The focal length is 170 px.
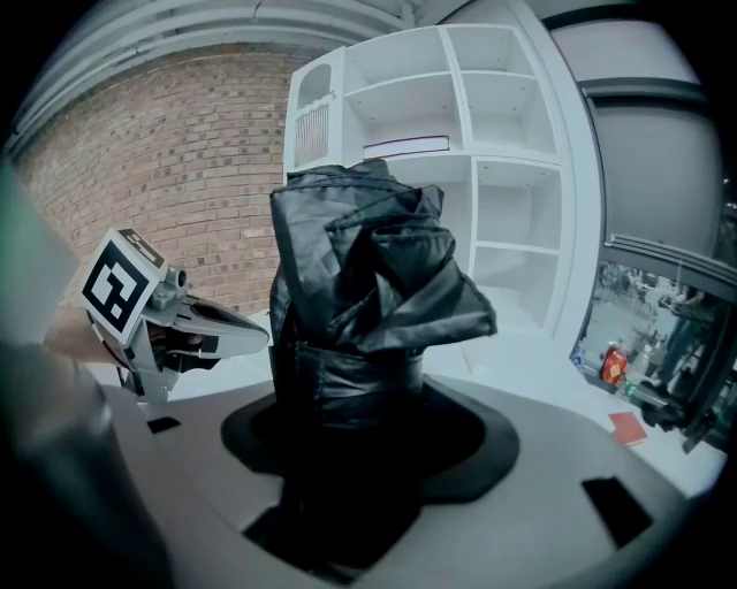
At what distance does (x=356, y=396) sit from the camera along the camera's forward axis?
0.067m

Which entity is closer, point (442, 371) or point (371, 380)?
point (371, 380)

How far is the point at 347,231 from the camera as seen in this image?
0.222 feet

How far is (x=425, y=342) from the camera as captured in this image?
0.198ft

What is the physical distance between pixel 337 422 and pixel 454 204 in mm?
928

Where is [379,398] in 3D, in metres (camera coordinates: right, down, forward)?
(0.004, 0.046, 0.069)

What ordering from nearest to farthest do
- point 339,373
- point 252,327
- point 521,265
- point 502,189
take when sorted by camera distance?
point 339,373 < point 252,327 < point 502,189 < point 521,265

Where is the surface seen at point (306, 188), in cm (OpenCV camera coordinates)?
(-2.7, -4.5, 6.5)

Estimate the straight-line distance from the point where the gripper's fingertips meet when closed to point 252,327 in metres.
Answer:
0.133

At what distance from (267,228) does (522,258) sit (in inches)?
48.08

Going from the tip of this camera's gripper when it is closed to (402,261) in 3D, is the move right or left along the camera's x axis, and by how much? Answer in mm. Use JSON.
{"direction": "right", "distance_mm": 19}

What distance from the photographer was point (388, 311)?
0.065m

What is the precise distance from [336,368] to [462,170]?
2.234ft

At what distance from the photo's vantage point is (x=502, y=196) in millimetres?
526

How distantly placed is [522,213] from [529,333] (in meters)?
0.445

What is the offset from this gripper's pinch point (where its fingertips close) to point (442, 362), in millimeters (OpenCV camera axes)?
(161, 96, 232)

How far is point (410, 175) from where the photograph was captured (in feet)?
1.864

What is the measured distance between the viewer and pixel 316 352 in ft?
0.218

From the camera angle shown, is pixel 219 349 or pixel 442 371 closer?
pixel 219 349

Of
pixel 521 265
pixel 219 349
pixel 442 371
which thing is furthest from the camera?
pixel 521 265

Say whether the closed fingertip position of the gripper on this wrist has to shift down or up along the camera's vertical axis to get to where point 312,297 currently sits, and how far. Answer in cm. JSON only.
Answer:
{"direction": "up", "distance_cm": 5.1}

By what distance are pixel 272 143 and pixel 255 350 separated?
1109mm

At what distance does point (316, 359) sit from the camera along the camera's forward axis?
66 mm

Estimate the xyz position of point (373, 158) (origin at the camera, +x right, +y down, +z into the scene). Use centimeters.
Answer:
(1.2, -42.5, 47.0)

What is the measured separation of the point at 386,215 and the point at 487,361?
0.400 m

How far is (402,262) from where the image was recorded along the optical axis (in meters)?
0.065

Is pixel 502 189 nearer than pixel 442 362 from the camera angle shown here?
No
